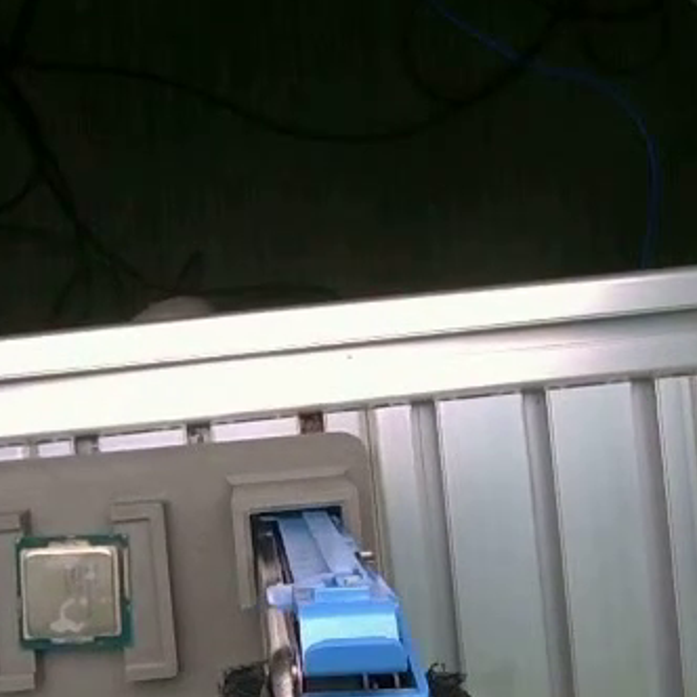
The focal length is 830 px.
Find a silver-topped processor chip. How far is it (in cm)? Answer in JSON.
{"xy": [70, 590], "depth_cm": 27.1}
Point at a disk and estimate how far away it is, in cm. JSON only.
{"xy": [345, 653], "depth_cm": 14.1}
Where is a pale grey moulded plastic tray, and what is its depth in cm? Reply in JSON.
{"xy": [204, 496], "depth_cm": 28.5}
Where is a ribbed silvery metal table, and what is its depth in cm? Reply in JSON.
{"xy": [656, 496], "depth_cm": 29.5}
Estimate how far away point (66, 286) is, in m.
1.101
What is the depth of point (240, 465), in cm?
28.4
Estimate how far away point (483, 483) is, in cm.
29.3
